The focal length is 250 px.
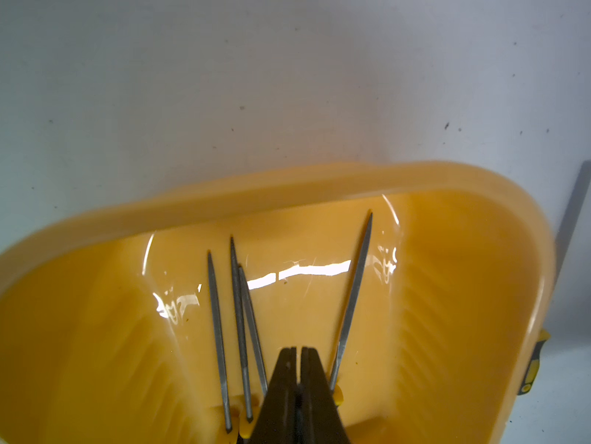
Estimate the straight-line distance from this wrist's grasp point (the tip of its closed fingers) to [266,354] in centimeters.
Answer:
6.9

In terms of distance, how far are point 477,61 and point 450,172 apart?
0.309 feet

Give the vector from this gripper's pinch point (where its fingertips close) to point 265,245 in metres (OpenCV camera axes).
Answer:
(-0.018, -0.038, 0.032)

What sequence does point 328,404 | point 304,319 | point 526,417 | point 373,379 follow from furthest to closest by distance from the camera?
point 526,417 → point 373,379 → point 304,319 → point 328,404

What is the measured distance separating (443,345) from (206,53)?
0.537 ft

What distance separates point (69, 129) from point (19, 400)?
0.086 meters

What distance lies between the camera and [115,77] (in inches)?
3.76

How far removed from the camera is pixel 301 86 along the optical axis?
105 mm

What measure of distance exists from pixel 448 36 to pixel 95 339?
0.187 m

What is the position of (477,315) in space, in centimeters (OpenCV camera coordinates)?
(7.4, 3.6, 10.0)

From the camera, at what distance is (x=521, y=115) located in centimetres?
12.4

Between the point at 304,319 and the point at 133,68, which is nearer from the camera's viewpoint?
the point at 133,68

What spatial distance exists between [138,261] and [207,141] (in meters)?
0.063

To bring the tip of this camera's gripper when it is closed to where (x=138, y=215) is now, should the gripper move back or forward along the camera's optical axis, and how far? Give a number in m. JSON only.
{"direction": "back", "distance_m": 0.047}

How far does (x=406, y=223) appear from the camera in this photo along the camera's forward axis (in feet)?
0.427

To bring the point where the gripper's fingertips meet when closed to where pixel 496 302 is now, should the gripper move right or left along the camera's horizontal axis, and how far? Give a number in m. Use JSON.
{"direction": "right", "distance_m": 0.072}

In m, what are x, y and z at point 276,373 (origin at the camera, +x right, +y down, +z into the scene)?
(-0.006, 0.045, 0.080)

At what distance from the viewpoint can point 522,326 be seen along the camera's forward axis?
3.24 inches

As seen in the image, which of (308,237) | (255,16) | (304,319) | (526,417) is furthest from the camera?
(526,417)

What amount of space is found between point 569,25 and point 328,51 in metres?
0.116

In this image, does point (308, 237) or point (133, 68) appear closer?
point (133, 68)

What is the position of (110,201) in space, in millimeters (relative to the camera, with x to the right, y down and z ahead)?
(-81, -9, 112)

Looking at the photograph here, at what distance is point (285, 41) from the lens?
98 millimetres

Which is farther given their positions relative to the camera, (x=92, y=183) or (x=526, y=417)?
(x=526, y=417)

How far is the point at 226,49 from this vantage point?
3.81 inches

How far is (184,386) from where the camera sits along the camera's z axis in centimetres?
15.3

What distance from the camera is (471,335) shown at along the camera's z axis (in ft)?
0.345
